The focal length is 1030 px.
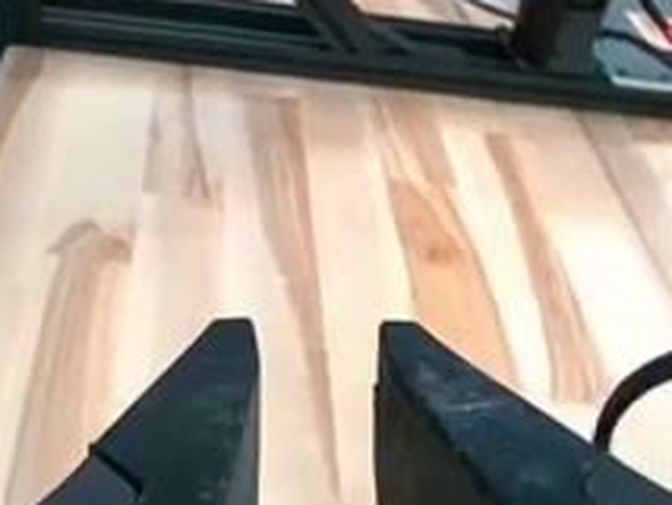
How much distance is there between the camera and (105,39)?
64.8 cm

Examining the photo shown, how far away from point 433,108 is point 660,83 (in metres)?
0.163

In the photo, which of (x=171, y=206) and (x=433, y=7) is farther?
(x=433, y=7)

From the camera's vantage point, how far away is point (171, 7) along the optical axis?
682 mm

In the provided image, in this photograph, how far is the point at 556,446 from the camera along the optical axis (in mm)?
80

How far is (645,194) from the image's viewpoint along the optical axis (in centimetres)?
62.7

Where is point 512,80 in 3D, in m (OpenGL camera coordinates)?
(0.115, 0.115, -0.694)

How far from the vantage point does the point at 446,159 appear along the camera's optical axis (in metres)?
0.618

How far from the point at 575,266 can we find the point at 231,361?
0.475 metres

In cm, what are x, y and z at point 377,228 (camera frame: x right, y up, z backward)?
(2.0, 1.3, -54.4)

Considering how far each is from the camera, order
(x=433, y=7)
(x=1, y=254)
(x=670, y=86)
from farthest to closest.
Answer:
(x=433, y=7)
(x=670, y=86)
(x=1, y=254)

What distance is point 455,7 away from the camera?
78.0 centimetres

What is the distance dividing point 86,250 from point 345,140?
0.192 meters

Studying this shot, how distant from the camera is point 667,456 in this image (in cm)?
44.6

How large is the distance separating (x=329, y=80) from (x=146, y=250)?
233mm

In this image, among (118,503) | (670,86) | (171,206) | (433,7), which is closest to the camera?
(118,503)

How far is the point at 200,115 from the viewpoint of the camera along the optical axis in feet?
1.997

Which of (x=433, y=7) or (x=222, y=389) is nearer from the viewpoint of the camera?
(x=222, y=389)

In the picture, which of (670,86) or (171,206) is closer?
(171,206)

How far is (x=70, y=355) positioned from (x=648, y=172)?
38.8cm

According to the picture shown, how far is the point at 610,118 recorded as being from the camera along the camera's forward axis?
0.701 metres

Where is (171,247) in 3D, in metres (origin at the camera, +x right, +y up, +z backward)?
(-0.081, 0.003, -0.498)

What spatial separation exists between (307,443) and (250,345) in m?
0.319
